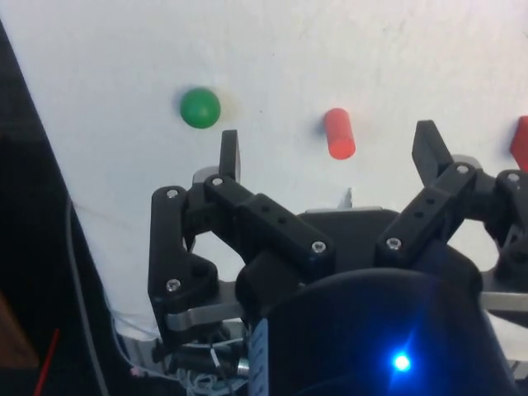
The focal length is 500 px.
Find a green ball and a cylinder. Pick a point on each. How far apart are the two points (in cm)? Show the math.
Green ball: at (200, 107), depth ~ 53.2 cm
Cylinder: at (338, 134), depth ~ 53.9 cm
Offset in the image plane ~ 15.0 cm
Depth offset = 53.9 - 53.2 = 0.7 cm
Total distance = sqrt(offset in the image plane**2 + depth offset**2) = sqrt(15.0**2 + 0.7**2) = 15.0 cm
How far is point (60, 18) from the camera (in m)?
0.512
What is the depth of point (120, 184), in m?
0.667
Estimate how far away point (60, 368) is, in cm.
105.7
